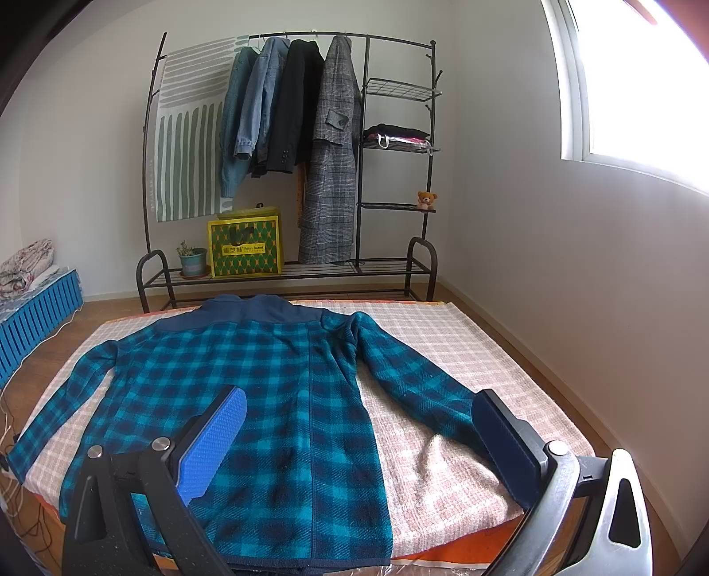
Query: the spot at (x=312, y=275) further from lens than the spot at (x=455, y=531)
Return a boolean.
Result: True
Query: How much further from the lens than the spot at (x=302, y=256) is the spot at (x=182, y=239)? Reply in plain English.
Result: The range offset of the spot at (x=182, y=239) beyond the spot at (x=302, y=256) is 11.1 inches.
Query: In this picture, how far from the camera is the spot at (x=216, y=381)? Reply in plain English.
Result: Relative to the camera, the spot at (x=216, y=381) sits at a depth of 17.0 inches.
